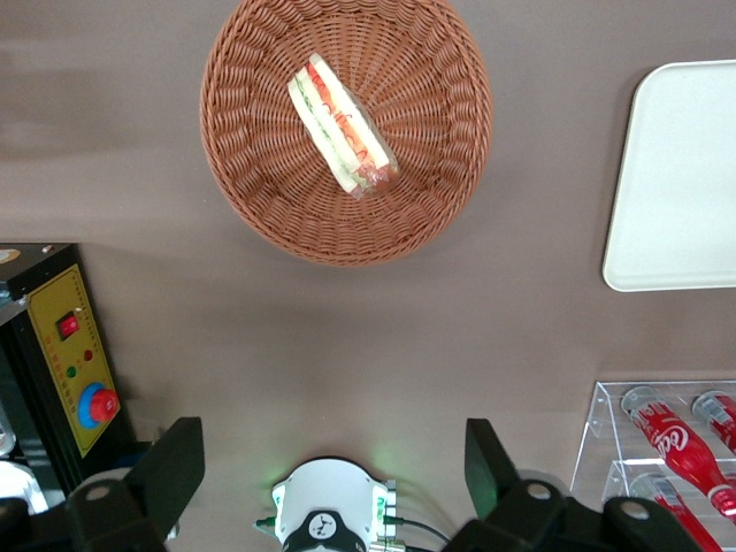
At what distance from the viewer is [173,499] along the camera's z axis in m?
0.13

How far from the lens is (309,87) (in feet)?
1.42

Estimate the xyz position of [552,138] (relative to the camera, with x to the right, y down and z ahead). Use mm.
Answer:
(205, -162, 501)

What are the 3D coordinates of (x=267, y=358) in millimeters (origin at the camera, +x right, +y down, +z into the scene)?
(-147, 108, 630)

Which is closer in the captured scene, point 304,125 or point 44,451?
point 304,125

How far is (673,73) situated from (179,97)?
1.740ft

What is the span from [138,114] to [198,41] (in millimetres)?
106

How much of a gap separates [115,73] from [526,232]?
498mm

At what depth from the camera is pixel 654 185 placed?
52.2cm

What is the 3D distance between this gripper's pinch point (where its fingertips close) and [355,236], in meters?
0.37

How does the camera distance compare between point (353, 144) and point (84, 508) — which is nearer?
point (84, 508)

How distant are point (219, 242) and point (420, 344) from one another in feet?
0.98

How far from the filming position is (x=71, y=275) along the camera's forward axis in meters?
0.55

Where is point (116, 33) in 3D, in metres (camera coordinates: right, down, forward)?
(-0.264, -0.258, 0.460)

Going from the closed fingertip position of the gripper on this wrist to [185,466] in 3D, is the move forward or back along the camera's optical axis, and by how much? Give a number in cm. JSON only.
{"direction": "back", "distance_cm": 2.9}

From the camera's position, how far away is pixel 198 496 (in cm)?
74.9

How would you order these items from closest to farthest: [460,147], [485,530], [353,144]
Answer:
[485,530] < [353,144] < [460,147]

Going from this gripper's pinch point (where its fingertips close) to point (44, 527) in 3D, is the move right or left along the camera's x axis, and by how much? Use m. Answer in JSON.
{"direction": "left", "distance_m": 0.061}

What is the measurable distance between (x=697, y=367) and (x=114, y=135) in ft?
2.69

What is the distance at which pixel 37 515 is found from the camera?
0.10m

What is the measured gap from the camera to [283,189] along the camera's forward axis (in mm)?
514

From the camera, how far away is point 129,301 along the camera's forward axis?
0.59 m

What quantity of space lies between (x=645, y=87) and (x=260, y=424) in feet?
2.18

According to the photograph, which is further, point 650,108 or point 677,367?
point 677,367

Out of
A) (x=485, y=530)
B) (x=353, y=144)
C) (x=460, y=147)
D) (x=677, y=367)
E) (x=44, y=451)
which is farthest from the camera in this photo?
(x=677, y=367)

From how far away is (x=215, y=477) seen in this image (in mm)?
730

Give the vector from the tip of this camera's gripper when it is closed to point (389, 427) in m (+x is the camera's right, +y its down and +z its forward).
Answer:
(0.040, 0.170, 0.519)
